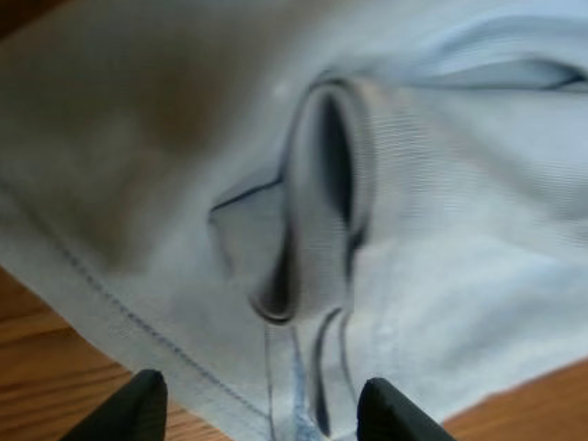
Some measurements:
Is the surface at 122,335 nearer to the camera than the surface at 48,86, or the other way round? The surface at 48,86
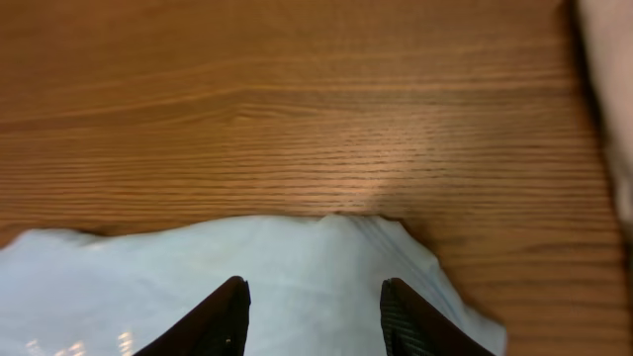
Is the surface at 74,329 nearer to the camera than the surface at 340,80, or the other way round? The surface at 340,80
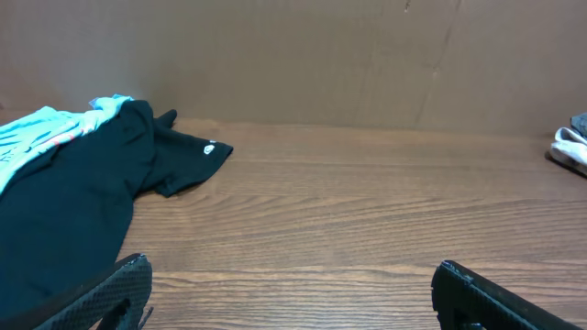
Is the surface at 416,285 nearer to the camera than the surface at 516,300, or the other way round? The surface at 516,300
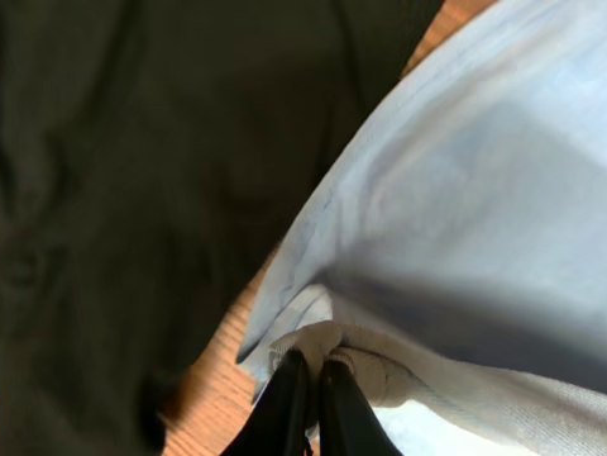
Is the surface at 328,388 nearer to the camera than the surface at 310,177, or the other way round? The surface at 328,388
